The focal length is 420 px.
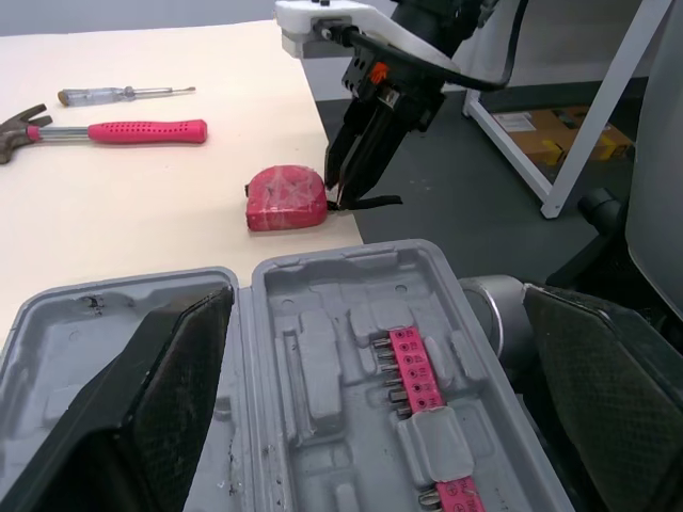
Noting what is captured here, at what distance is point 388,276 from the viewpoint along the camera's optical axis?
0.873ft

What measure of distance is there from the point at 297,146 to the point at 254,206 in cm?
10.7

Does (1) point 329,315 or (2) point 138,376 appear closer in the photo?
(2) point 138,376

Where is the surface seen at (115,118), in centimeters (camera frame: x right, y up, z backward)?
(-22.5, 13.9, -41.1)

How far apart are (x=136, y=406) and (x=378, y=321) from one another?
18.5 centimetres

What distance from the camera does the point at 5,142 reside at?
361 mm

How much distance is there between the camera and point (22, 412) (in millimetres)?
204

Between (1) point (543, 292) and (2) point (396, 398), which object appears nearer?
(1) point (543, 292)

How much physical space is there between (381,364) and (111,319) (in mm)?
160

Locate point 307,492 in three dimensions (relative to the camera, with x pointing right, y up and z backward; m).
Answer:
(-0.015, -0.104, -0.185)

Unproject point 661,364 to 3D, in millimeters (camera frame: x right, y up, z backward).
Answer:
(48, -16, -63)

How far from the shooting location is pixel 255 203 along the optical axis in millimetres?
298

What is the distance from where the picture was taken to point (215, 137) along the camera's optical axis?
1.274 feet

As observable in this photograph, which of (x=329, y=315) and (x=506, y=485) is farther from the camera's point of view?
(x=329, y=315)

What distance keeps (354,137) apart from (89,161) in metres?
0.24

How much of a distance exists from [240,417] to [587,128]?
118.7 cm

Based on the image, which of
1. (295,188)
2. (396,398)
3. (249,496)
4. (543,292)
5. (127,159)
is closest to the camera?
(543,292)

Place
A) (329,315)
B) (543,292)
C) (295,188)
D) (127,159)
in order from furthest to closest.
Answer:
(127,159) → (295,188) → (329,315) → (543,292)

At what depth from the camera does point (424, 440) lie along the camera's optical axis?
7.55 inches

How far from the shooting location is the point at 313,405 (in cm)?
20.4

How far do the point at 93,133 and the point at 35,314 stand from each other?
0.668ft

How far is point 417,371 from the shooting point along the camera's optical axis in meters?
0.22

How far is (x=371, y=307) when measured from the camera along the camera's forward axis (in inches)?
9.51
